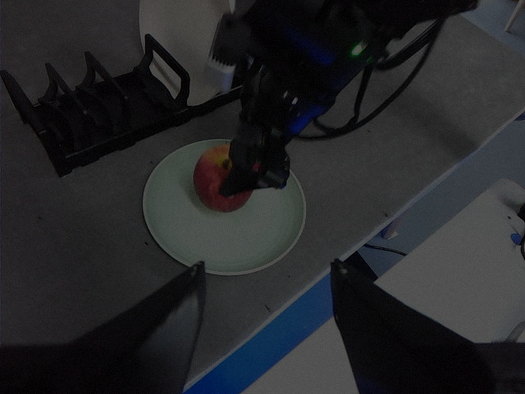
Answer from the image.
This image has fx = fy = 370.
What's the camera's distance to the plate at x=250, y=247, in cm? 44.9 cm
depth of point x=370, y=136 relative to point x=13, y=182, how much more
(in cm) 15.2 cm
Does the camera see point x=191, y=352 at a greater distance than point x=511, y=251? nope
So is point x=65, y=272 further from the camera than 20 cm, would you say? yep
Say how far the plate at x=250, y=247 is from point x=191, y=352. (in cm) 33.0 cm
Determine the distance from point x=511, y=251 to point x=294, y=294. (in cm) 32.7 cm
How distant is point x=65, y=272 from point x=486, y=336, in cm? 49.0 cm
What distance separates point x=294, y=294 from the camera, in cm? 43.2 cm
